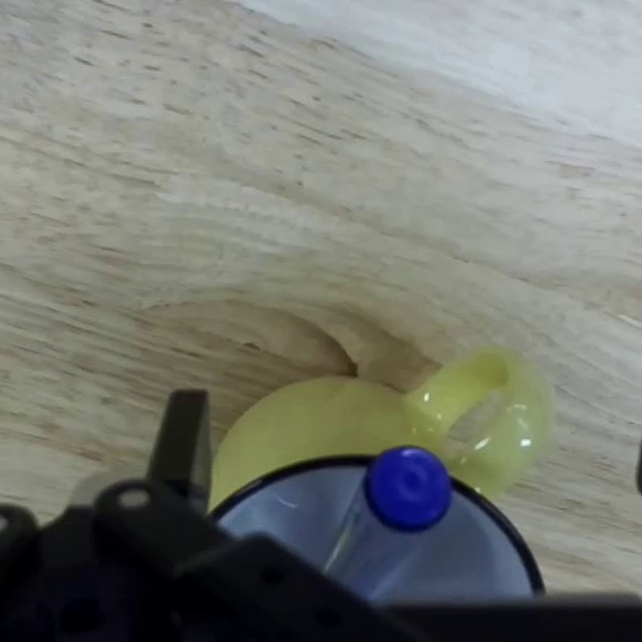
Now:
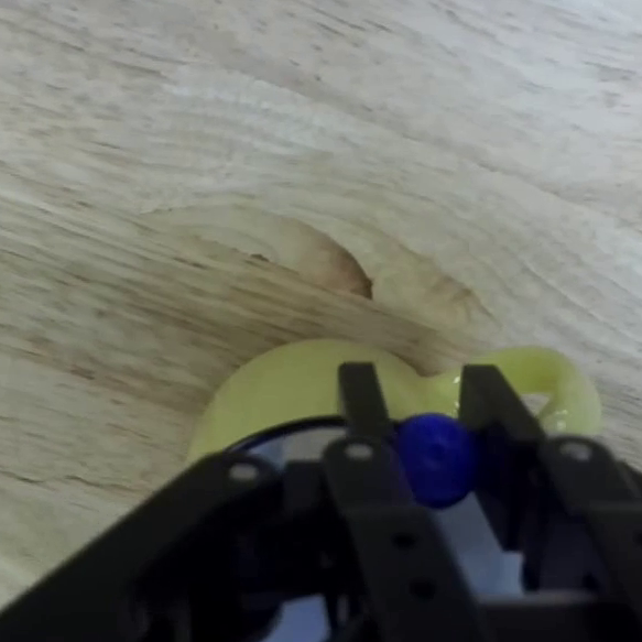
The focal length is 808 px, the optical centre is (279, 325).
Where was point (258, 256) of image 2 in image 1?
[250, 344]
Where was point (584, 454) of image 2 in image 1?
on the gripper
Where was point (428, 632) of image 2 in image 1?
on the gripper
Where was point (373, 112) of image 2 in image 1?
[352, 212]
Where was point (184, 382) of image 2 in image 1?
hidden
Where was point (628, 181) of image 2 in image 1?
[592, 267]
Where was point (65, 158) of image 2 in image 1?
[69, 261]
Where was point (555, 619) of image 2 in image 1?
on the gripper
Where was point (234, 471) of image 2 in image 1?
on the gripper
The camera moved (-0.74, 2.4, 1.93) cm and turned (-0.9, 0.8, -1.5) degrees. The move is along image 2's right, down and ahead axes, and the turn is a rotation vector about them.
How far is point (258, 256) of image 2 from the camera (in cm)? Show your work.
In image 1: (250, 344)
Lens distortion: small
Without the rotation = (250, 344) rotated by (0.9, -0.8, 1.5) degrees = (238, 330)
Disparity in y = 330 - 256 = 74 px
Pixels from centre = 330 - 325 = 5 px
Depth = (focal length * move down - pixels from centre * move ahead) / disparity = (808 * 2.4 - 5 * 1.93) / 74 = (1939.2 - 9.65) / 74 = 1929.55 / 74 = 26.1 cm
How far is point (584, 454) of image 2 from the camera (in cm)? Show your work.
In image 1: it moves with the camera, so can't triangulate
Estimated depth ≈ 12.7 cm
